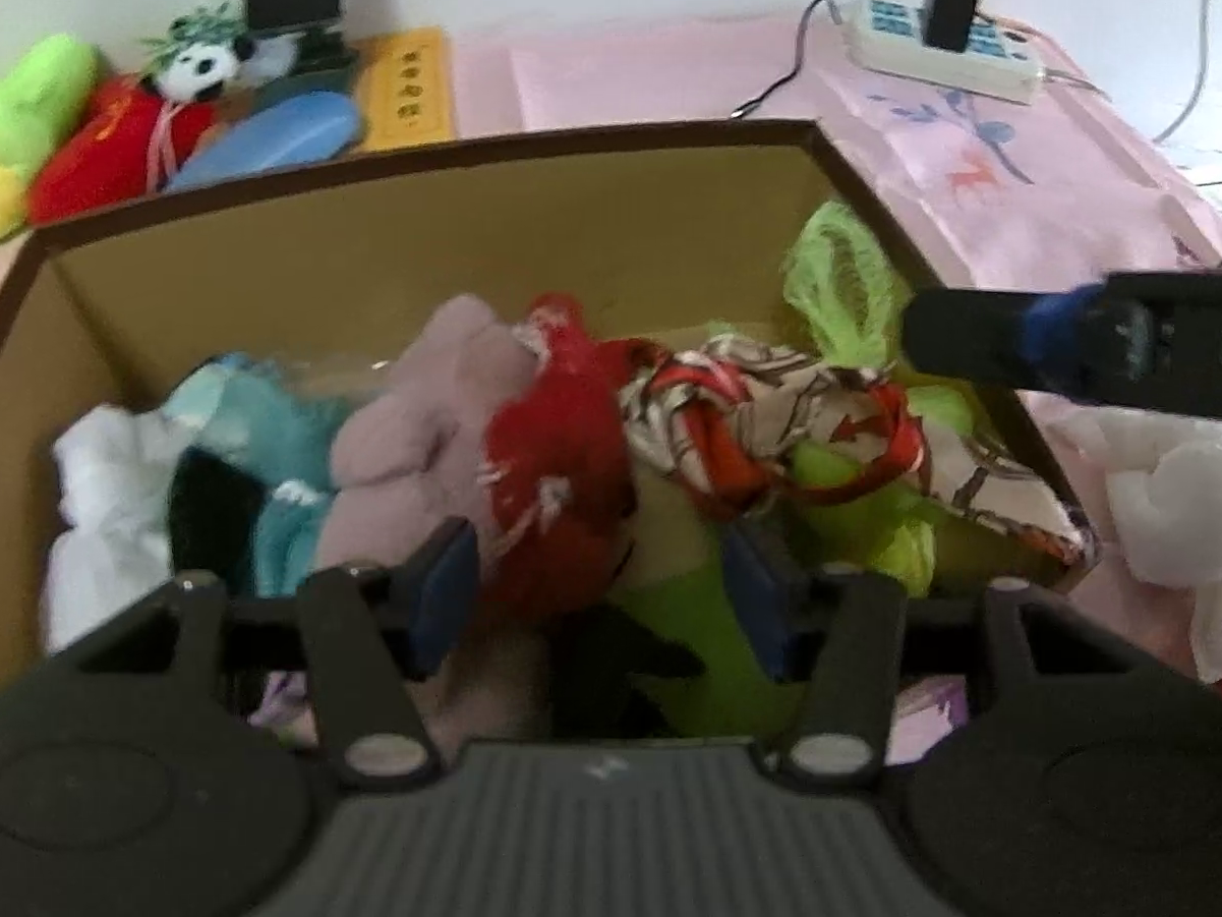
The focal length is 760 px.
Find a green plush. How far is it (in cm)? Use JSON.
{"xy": [691, 631], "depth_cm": 19.0}
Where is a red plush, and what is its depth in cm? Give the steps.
Pixel: (554, 468)
Endpoints: (483, 460), (631, 460)
Apparent span = 631 - 483 = 148 px
Real span ~ 3.9 cm
Depth = focal length * real span / apparent span = 760 * 3.9 / 148 = 20.0 cm
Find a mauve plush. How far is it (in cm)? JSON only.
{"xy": [406, 448], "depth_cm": 19.3}
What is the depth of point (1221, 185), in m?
0.703
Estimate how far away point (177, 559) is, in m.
0.189
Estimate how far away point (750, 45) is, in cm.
55.9
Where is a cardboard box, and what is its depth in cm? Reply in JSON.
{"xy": [111, 275], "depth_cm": 24.9}
